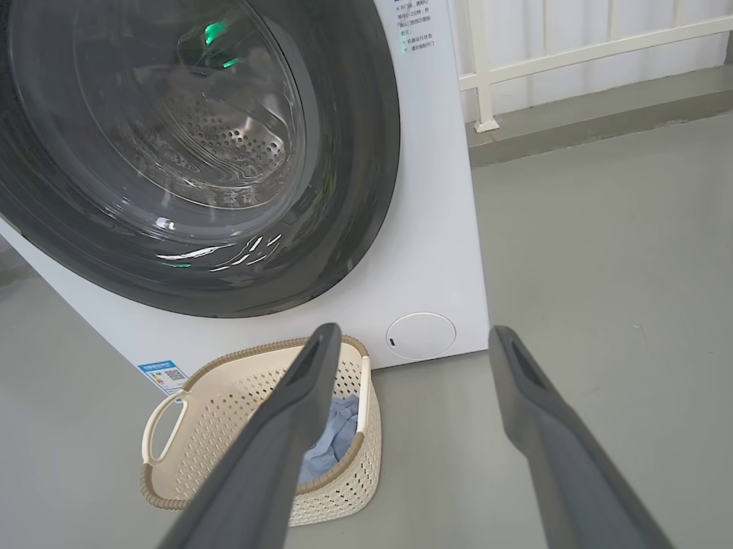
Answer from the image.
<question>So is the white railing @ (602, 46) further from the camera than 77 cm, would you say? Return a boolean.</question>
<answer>True</answer>
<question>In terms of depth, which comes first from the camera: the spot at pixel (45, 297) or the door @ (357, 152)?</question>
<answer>The door @ (357, 152)</answer>
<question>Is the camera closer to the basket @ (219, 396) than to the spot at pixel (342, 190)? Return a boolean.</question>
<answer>False</answer>
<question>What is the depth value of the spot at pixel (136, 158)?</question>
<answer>Around 45.5 cm</answer>
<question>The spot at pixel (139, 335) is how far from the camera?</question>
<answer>Around 57.7 cm</answer>
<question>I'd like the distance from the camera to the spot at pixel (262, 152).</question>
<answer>Around 43.9 cm</answer>
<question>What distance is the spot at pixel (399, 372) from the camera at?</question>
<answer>Around 60.5 cm</answer>
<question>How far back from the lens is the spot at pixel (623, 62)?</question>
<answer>Around 107.6 cm</answer>
